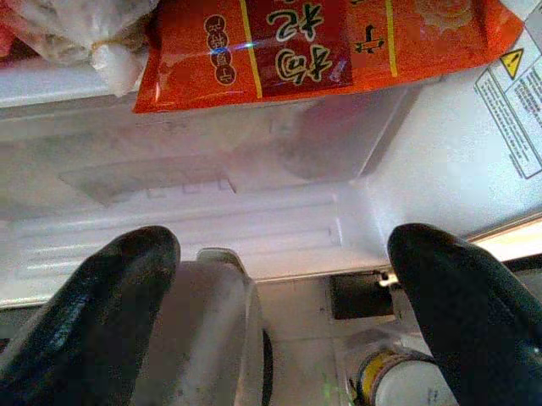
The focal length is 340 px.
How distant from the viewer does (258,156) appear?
0.385 metres

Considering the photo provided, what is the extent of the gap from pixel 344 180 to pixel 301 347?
0.883ft

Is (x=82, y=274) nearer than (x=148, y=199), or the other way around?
(x=82, y=274)

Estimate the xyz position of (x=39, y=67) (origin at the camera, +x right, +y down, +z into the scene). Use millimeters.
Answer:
(-149, -86, 223)

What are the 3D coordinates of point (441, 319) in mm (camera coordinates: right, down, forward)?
(40, 28, 78)

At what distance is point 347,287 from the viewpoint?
1.711 ft

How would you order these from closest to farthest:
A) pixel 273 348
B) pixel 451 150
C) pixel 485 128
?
pixel 485 128 < pixel 451 150 < pixel 273 348

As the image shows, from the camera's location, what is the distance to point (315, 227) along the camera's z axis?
0.474 m

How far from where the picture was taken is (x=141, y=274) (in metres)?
0.078

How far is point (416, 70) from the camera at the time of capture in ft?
0.621

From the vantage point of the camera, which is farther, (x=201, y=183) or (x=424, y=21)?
(x=201, y=183)

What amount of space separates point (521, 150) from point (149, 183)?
407 mm

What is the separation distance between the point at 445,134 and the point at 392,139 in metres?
0.102

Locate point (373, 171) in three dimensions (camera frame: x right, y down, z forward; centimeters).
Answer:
(13.6, -3.6, 44.5)

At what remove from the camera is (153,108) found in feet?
0.653

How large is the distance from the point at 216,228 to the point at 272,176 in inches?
4.52

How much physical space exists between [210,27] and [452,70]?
0.136 metres

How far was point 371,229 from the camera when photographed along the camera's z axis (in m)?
0.462

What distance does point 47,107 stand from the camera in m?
0.239

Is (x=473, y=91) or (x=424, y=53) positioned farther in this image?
(x=473, y=91)

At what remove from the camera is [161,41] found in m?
0.192

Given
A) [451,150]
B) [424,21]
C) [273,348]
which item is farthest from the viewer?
[273,348]

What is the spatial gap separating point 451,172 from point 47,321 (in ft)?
0.930
